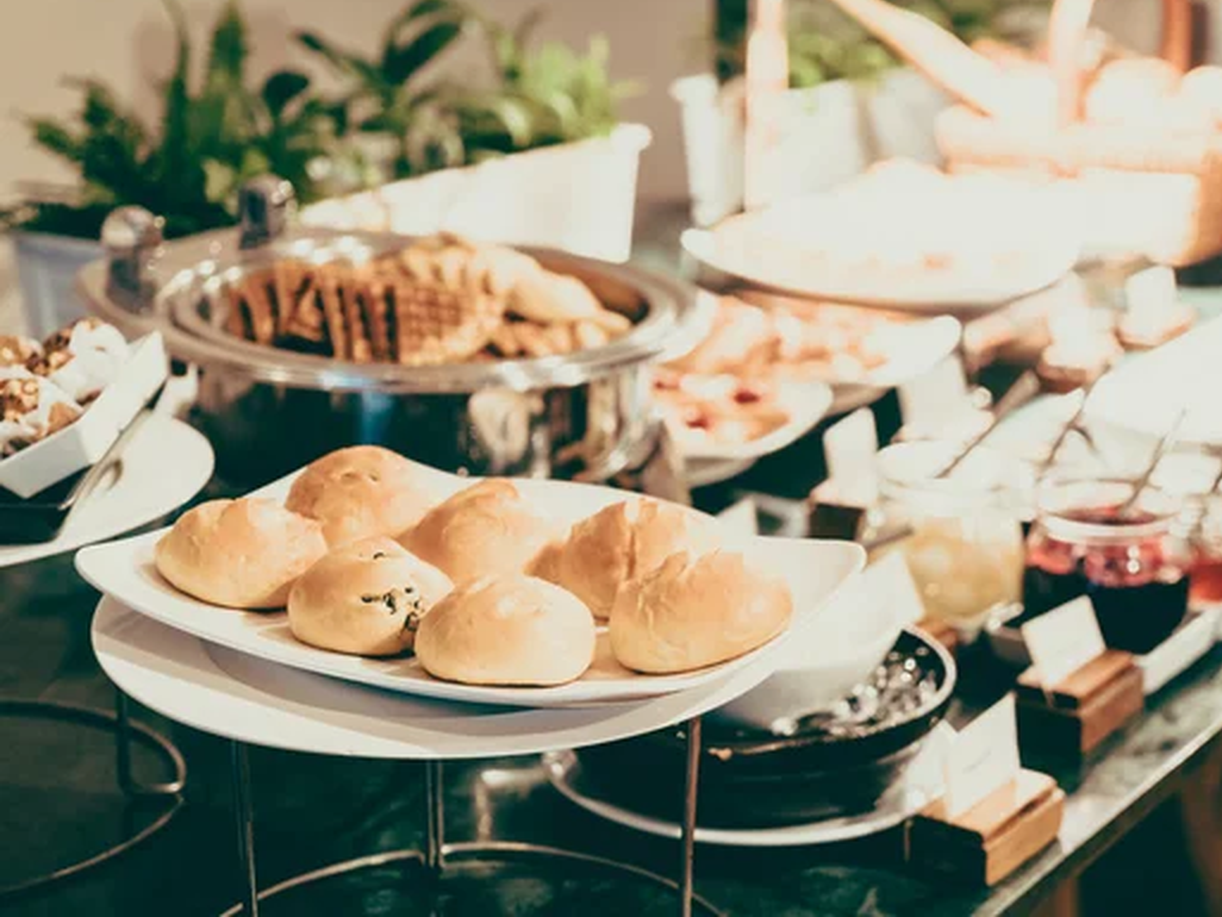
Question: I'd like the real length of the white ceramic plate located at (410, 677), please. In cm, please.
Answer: approx. 35.3 cm

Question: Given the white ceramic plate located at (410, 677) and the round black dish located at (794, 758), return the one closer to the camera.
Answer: the white ceramic plate

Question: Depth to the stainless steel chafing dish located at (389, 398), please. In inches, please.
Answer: approx. 65.7 in

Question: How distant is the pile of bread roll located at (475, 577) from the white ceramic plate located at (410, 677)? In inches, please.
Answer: approx. 4.0 in

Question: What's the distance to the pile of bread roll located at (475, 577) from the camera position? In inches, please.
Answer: approx. 52.3 in

